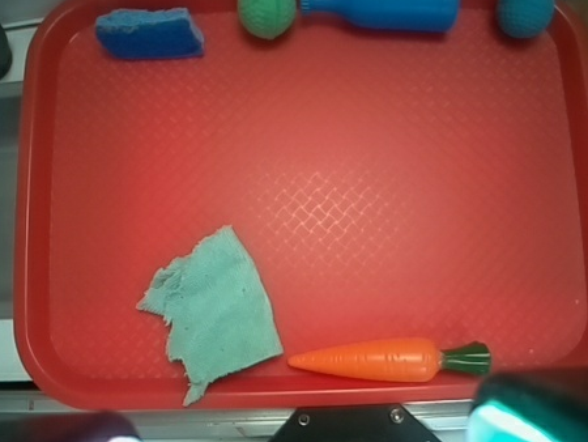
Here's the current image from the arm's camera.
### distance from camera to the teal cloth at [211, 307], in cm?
28.6 centimeters

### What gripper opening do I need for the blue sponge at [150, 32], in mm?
32 millimeters

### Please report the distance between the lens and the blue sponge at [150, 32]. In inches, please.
11.4 inches

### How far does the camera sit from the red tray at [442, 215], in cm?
30.3 centimeters

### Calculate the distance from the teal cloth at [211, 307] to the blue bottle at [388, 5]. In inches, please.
9.4 inches

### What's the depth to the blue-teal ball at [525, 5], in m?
0.281 meters

